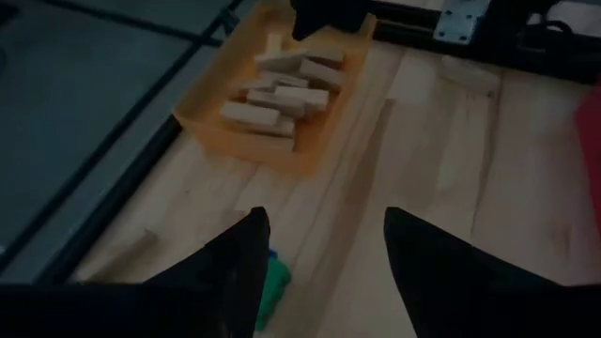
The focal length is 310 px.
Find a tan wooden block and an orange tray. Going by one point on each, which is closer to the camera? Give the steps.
Tan wooden block: at (242, 113), depth ≈ 38.1 cm
Orange tray: at (232, 69), depth ≈ 44.0 cm
Comparison: 38.1 < 44.0
Answer: tan wooden block
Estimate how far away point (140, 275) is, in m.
0.331
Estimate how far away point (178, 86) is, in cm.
166.3
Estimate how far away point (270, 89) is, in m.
0.408
